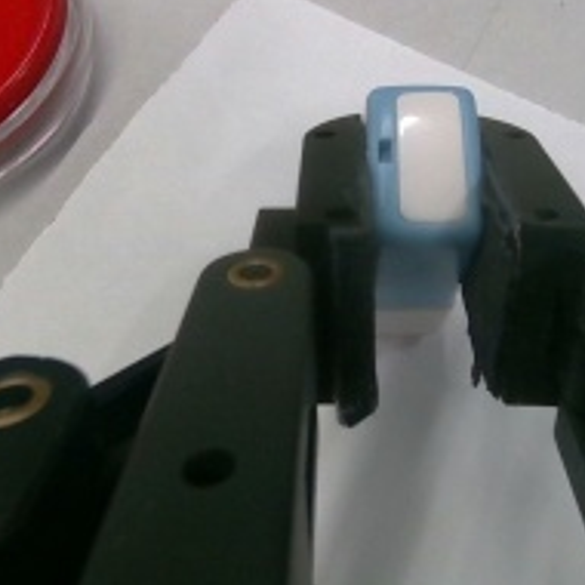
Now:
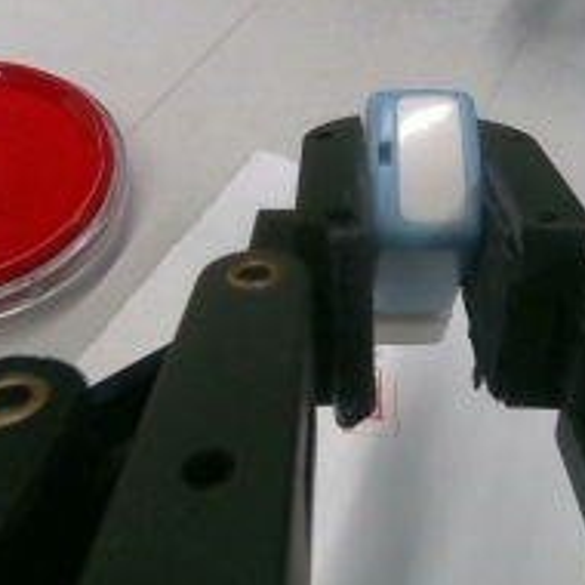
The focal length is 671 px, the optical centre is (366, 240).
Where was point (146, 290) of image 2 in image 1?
[118, 165]
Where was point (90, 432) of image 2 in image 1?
on the gripper
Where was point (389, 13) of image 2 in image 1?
out of view
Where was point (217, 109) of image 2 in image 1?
out of view
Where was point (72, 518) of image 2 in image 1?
on the gripper
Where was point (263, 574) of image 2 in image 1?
on the gripper
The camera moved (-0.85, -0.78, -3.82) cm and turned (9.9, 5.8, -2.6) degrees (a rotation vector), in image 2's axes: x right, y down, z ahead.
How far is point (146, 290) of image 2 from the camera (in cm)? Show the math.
Match in image 1: (118, 165)
Lens distortion: small
With the camera's turn undone = (118, 165) rotated by (-9.9, -5.8, 2.6) degrees = (40, 267)
Shift in x = 40 - 146 = -106 px
Pixels from centre = 40 - 366 = -326 px
Depth = (focal length × move right - pixels from centre × move ahead) / shift = (671 × (-0.85) - (-326) × (-3.82)) / (-106) = (-570.35 - 1245.32) / (-106) = -1815.67 / (-106) = 17.1 cm
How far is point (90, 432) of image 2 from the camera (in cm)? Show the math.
Match in image 1: it moves with the camera, so can't triangulate
Depth ≈ 6.0 cm
